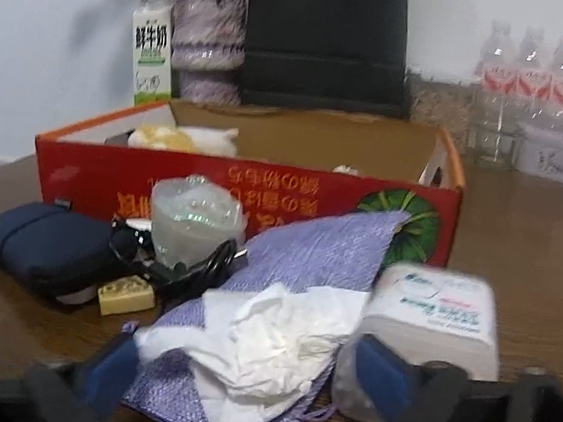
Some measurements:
**Getting the white plastic container at (429,324) to the crumpled white tissue means moving it which way on screen, right or left?**
left

**Picture-wise, does getting the purple cloth pouch to the white plastic container at (429,324) require moving it down or up?**
down

**To reach the small tan block at (126,296), does the purple cloth pouch need to go left or right, judging by the image?**
left

